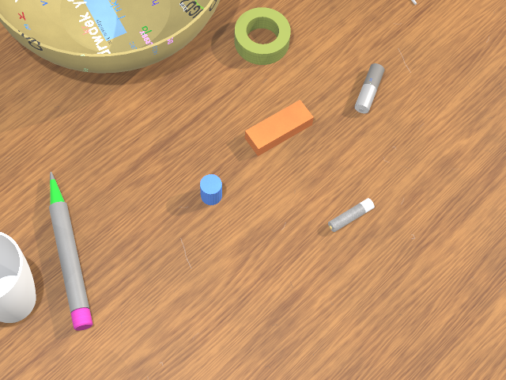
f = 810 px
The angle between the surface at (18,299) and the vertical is 4 degrees.
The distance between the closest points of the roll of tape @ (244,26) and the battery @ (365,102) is 3.2 inches.
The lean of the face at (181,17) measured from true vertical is 56 degrees.
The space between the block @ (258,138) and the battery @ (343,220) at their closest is 3.6 inches.
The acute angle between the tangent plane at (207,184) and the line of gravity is 90 degrees.
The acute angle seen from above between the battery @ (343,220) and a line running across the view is 33 degrees.
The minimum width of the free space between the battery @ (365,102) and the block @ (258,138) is 1.7 inches.
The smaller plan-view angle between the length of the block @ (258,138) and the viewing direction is 52 degrees.
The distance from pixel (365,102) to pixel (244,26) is 5.5 inches.
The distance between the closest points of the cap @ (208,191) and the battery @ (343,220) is 3.9 inches.
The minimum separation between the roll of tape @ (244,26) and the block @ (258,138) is 2.2 inches.
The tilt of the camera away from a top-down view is 24 degrees.
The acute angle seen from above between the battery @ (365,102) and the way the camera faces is 17 degrees.
